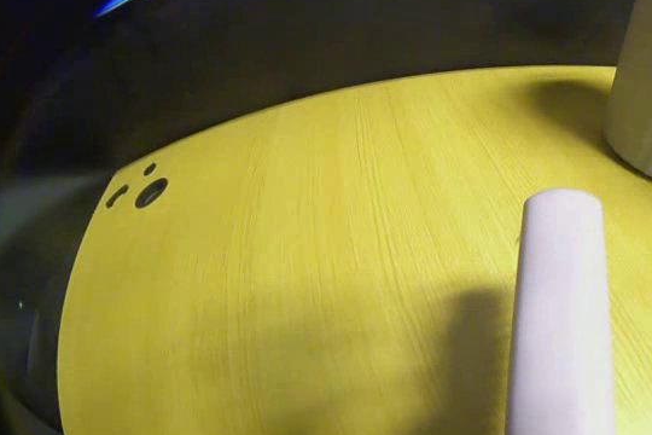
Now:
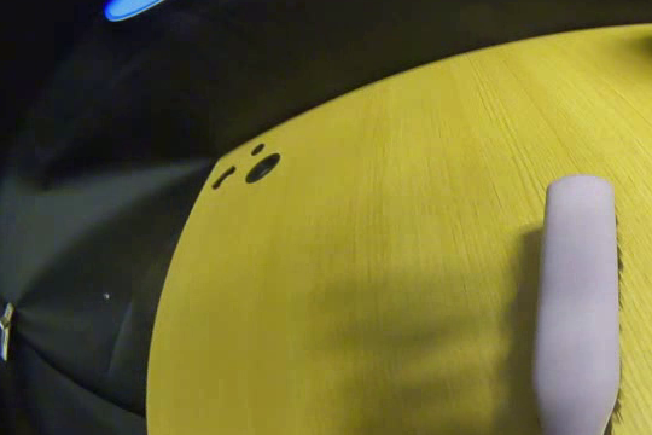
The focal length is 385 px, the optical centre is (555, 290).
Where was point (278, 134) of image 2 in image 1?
[168, 155]
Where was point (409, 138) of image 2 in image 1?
[284, 178]
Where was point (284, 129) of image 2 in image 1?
[174, 151]
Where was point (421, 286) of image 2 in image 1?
[284, 337]
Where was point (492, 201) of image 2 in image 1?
[348, 255]
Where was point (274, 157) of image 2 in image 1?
[163, 181]
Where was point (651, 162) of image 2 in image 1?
[498, 222]
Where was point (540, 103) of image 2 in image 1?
[408, 151]
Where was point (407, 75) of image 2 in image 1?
[296, 104]
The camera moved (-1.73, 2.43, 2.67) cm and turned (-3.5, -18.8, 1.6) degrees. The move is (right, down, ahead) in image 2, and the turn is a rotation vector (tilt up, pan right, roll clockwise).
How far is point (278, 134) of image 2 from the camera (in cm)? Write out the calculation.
Match in image 1: (168, 155)
Lens distortion: too large to triangulate
Estimated depth ≈ 34.3 cm
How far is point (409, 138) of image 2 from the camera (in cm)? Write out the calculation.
Match in image 1: (284, 178)
Lens distortion: too large to triangulate
Estimated depth ≈ 28.5 cm
